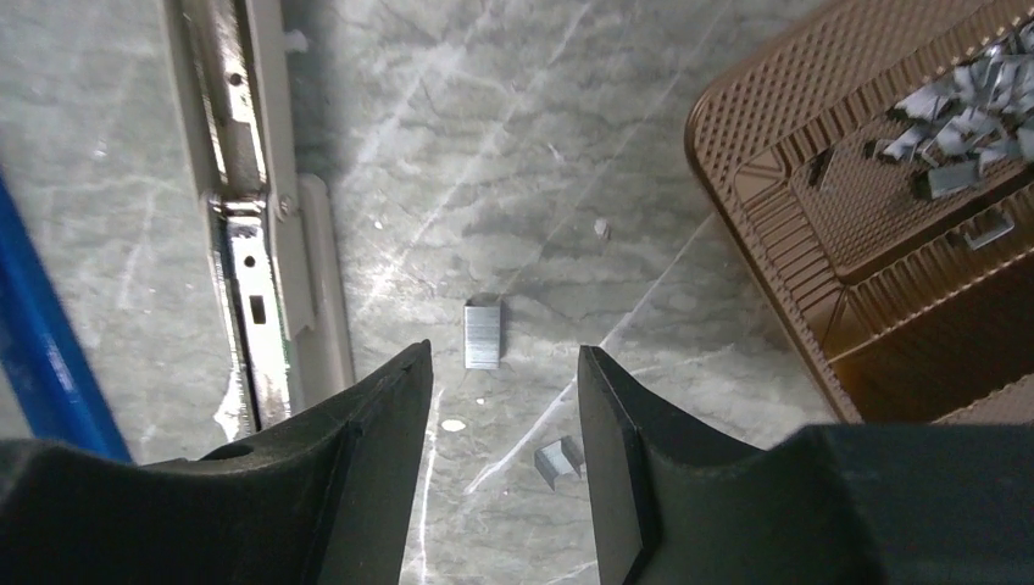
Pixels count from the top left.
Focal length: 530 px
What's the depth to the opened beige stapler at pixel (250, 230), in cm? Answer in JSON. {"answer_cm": 15.5}
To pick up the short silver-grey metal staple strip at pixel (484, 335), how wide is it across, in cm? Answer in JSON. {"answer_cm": 1.4}
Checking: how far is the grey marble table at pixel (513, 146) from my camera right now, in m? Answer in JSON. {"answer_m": 0.171}
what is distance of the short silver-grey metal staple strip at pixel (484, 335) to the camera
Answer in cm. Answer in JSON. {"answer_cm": 19.3}
